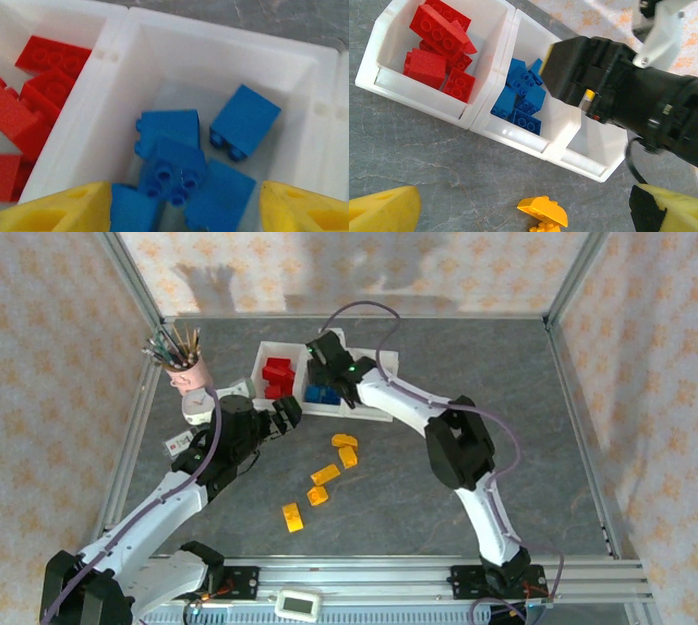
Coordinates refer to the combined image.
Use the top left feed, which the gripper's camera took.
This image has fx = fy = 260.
Is the tray located at (112, 58) less than 4 centimeters from where the fingers end? Answer yes or no.
No.
